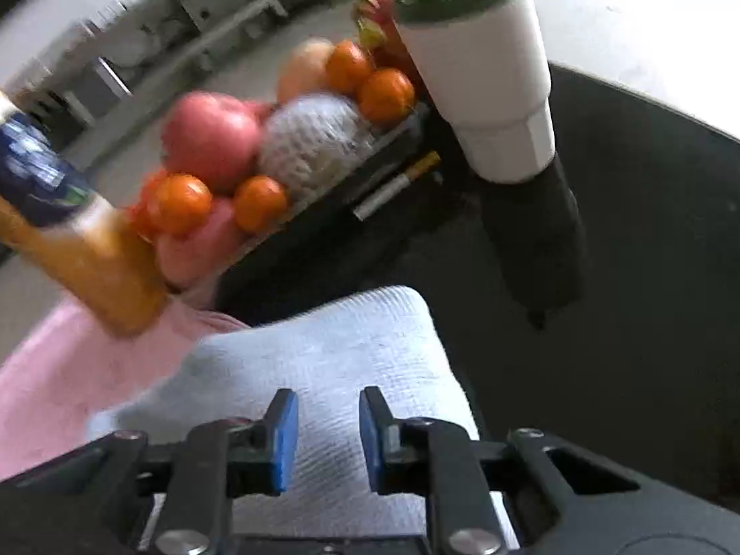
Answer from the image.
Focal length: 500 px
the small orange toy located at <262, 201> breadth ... 1.6in
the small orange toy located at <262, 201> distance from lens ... 13.3in
